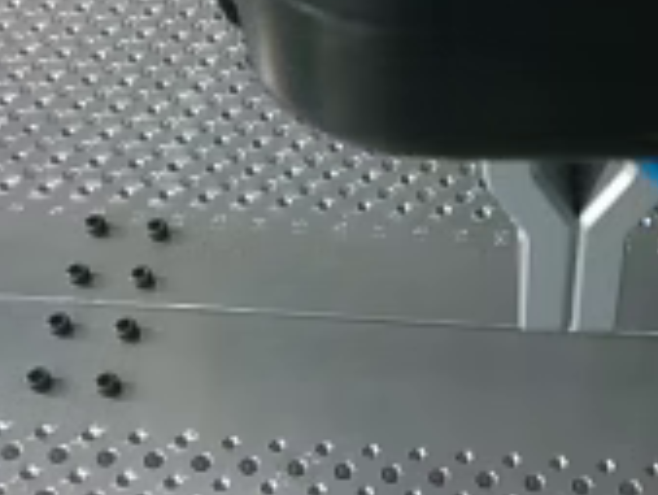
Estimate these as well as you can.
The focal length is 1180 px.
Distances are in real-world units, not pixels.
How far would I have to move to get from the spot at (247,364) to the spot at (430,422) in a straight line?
Somewhere around 0.088 meters.
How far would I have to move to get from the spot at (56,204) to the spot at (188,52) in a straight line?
Somewhere around 0.125 meters.
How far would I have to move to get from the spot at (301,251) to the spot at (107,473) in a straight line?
Somewhere around 0.139 meters.
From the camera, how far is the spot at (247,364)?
Somewhere near 0.537 meters.
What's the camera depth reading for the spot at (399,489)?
Close to 0.489 meters.
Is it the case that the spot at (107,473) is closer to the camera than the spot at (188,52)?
yes
